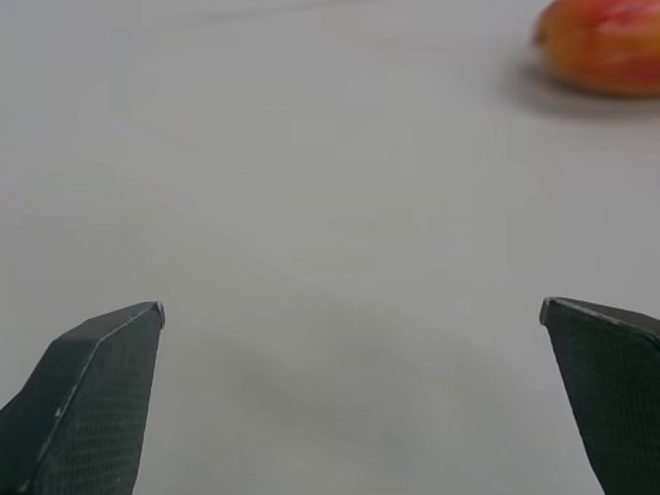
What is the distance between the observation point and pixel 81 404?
0.205ft

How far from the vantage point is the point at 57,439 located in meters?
0.057

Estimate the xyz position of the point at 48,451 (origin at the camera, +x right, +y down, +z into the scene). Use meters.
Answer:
(-0.030, 0.021, 0.055)

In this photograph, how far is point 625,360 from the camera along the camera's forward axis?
0.080 meters

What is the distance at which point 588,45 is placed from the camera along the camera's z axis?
264 millimetres

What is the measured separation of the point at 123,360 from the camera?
7.8 centimetres

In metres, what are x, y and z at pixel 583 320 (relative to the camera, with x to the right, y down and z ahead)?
(0.041, 0.012, 0.092)

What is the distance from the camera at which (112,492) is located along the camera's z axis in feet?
0.231

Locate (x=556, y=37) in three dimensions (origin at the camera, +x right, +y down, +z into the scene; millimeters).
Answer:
(106, -99, 274)

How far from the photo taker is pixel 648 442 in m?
0.074

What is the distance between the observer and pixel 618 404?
81 mm

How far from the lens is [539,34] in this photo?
0.282 m
